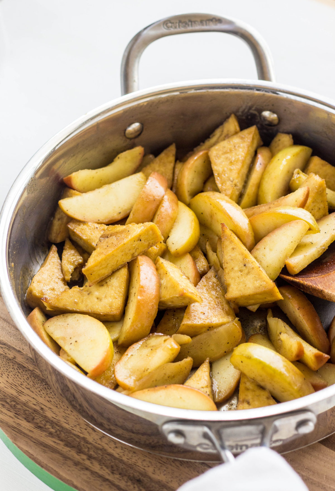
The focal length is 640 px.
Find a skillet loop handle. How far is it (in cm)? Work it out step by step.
Location: (185, 28)
Endpoints: (125, 49), (261, 37)
Apparent span = √((261 - 125)² + (49 - 37)²) = 137 px
True span ≈ 11.2 cm
Distance from the camera = focal length × true span / apparent span = 640 × 11.2 / 137 = 52.3 cm
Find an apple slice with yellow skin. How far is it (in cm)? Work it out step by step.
Location: (140, 301)
Endpoints: (131, 344), (147, 257)
Apparent span = √((147 - 131)² + (344 - 257)²) = 88 px
True span ≈ 6.1 cm
Distance from the camera = focal length × true span / apparent span = 640 × 6.1 / 88 = 44.4 cm
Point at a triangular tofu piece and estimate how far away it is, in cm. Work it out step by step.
Location: (93, 298)
Endpoints: (47, 308), (127, 290)
Apparent span = √((127 - 47)² + (308 - 290)²) = 82 px
True span ≈ 5.8 cm
Distance from the camera = focal length × true span / apparent span = 640 × 5.8 / 82 = 45.3 cm
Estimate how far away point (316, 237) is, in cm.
48.0
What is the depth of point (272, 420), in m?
0.372
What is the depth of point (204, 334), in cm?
44.8
